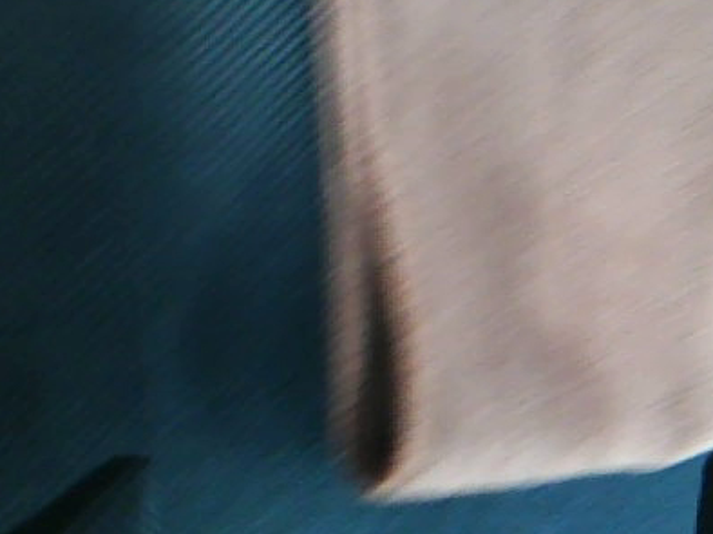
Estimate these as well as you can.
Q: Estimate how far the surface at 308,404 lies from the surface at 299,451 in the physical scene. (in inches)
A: Just about 0.3 inches.
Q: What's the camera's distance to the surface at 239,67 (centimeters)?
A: Roughly 14.3 centimeters.
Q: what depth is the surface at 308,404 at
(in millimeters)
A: It's 154 millimeters away.
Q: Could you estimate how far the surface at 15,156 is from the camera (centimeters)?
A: Estimated at 13.1 centimeters.
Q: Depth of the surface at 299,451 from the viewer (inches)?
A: It's roughly 6.0 inches from the lens.
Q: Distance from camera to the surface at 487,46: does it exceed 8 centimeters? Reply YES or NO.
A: YES
